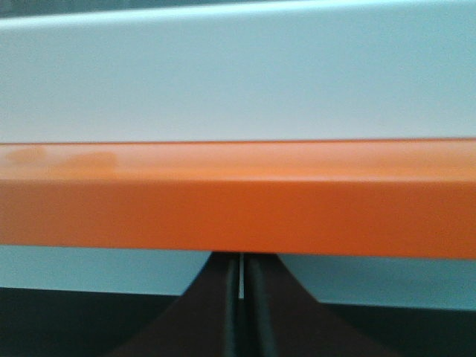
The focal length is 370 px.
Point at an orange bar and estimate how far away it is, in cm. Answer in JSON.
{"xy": [379, 197], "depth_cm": 8.1}
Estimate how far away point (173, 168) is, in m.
0.090
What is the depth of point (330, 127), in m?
0.097
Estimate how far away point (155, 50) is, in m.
0.094
